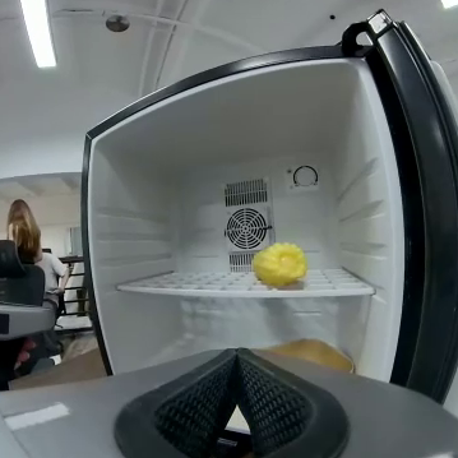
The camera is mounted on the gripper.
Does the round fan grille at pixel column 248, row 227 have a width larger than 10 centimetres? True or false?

False

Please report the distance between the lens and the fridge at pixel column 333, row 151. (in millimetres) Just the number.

298

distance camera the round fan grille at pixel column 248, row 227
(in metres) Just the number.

0.389

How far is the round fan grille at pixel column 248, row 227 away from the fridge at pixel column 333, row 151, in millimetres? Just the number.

215

